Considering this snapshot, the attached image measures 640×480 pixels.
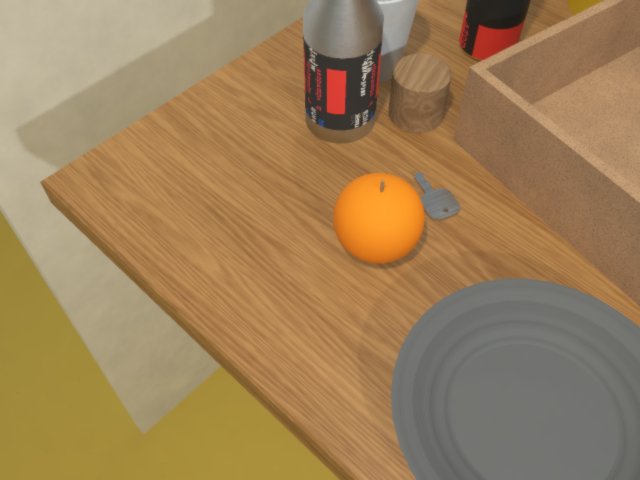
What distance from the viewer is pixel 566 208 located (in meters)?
0.464

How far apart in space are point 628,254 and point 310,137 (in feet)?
0.842

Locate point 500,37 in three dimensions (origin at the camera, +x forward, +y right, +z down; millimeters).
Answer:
(573, 157, -177)

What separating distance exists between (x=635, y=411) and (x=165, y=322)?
82.7 centimetres

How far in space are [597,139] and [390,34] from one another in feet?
0.623

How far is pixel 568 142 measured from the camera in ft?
1.430

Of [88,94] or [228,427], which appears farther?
[228,427]

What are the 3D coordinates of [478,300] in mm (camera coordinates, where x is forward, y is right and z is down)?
(429, 104, 40)

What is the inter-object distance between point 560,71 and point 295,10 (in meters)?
0.437

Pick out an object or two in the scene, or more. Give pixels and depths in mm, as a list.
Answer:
- key (437, 200): 499 mm

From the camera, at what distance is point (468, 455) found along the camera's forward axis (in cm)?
38.5

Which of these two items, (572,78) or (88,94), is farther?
(88,94)

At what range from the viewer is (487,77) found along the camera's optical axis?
18.68 inches

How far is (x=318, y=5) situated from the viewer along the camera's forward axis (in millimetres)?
457

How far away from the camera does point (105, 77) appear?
0.709 metres

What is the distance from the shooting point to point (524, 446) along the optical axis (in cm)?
38.8

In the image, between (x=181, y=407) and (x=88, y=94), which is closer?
(x=88, y=94)

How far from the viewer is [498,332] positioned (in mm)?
428
